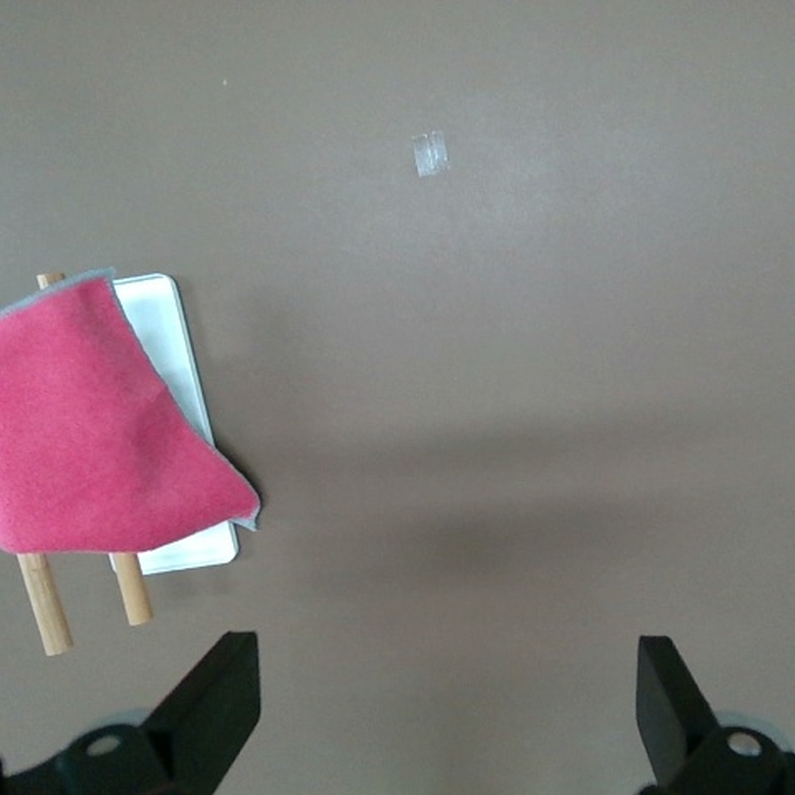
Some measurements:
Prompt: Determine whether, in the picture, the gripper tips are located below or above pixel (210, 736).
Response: above

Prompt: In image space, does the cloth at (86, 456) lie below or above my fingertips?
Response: above

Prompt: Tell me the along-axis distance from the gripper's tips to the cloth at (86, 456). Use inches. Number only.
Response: 10.0

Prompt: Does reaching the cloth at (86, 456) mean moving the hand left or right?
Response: left

